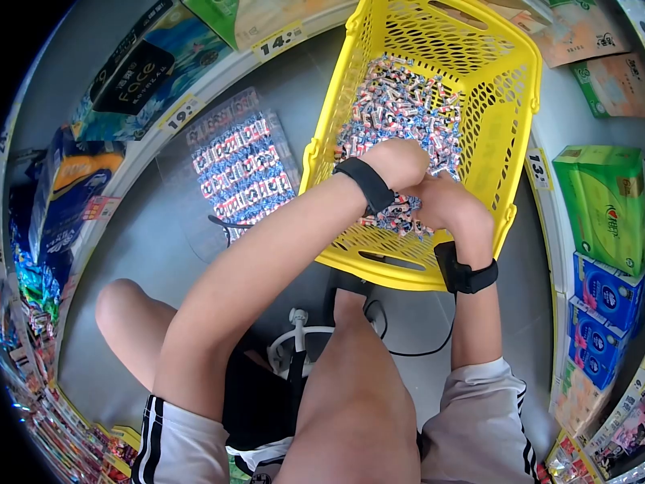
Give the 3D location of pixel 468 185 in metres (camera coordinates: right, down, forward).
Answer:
(0.269, -0.109, 0.398)

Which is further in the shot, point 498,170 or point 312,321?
point 312,321

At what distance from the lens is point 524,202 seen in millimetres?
514

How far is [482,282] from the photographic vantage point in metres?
0.236

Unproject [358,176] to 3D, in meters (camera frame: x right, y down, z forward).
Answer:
(0.032, -0.060, 0.220)

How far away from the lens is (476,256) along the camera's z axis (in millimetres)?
237

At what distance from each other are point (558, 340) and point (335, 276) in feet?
2.636

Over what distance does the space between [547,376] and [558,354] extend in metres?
0.370

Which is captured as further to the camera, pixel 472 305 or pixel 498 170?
pixel 498 170

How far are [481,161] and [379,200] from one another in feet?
0.969

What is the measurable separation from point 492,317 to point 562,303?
0.513 m

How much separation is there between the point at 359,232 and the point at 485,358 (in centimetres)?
28.7

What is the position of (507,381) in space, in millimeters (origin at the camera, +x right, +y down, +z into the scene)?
(234, 184, 216)

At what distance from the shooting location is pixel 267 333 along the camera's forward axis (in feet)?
2.190

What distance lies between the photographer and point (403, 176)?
9.09 inches

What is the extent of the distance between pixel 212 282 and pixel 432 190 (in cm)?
26.7

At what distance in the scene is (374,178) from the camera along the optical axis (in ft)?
0.722

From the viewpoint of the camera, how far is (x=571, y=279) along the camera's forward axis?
409 mm

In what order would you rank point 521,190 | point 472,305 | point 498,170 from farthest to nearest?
point 521,190, point 498,170, point 472,305

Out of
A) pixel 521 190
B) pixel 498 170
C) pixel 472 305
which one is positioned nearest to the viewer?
pixel 472 305

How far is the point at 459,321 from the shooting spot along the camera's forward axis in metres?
0.276

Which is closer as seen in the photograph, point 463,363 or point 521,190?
point 463,363

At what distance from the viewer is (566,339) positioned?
0.464 m
